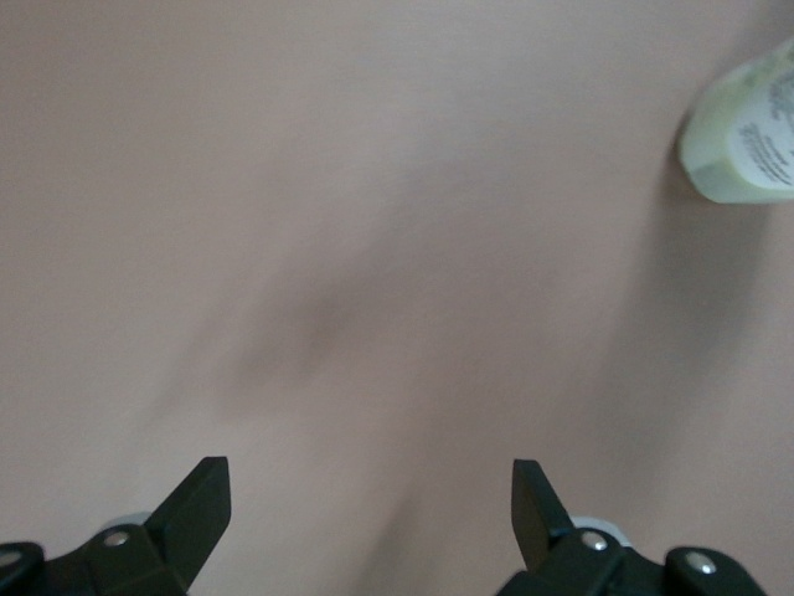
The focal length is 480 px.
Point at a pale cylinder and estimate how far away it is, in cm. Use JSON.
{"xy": [744, 130], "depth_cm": 23.2}
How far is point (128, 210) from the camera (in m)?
0.222
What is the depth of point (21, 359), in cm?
21.1
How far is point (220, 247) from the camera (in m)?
0.228
